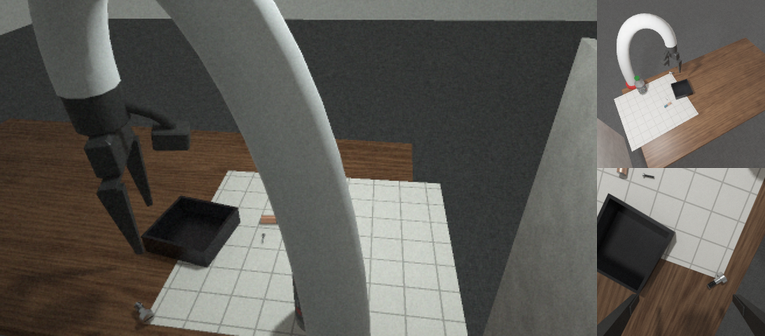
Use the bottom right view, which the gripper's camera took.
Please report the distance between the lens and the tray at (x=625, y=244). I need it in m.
0.224 m
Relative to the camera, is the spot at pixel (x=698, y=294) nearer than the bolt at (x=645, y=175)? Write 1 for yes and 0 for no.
0
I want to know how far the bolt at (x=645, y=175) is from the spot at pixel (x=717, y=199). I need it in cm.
12.4 cm
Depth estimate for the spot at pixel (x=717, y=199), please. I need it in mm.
213 mm
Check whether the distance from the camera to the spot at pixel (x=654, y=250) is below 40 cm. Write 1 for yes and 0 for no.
1
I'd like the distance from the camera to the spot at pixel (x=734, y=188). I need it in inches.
8.3 in
